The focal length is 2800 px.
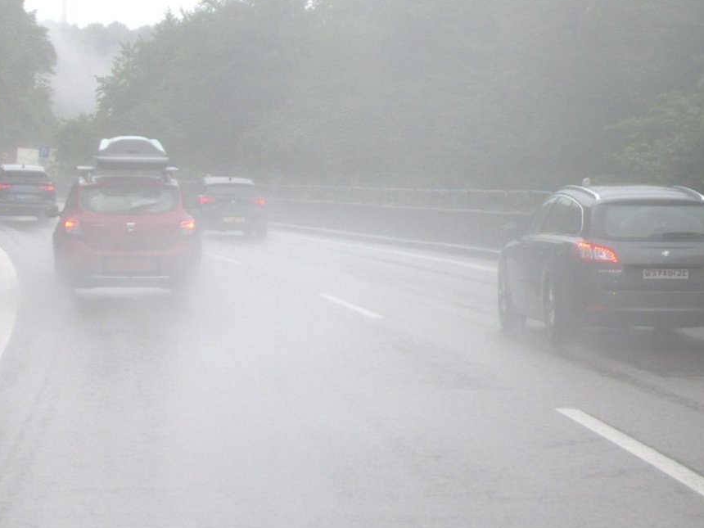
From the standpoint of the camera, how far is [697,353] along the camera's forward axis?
24051 millimetres

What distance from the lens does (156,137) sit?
3225 centimetres

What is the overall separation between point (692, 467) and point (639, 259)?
30.7 ft

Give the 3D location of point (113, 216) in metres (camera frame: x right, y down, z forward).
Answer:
(-2.73, -0.54, 32.02)

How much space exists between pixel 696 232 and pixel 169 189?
9.68 metres

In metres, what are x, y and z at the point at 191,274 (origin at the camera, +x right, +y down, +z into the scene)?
(-1.84, 0.12, 32.05)

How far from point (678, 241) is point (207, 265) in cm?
935

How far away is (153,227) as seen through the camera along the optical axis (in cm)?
3207

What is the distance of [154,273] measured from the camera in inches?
1261

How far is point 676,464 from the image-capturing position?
14.9 meters

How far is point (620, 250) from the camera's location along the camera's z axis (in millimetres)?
24045

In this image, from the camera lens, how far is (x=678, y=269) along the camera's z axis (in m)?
23.8

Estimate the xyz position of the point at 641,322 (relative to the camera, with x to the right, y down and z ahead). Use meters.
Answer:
(2.47, 0.50, 24.02)

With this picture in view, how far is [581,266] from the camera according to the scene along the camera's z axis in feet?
79.6

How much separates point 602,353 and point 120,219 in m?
9.33

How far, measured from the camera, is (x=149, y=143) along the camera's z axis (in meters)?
32.2
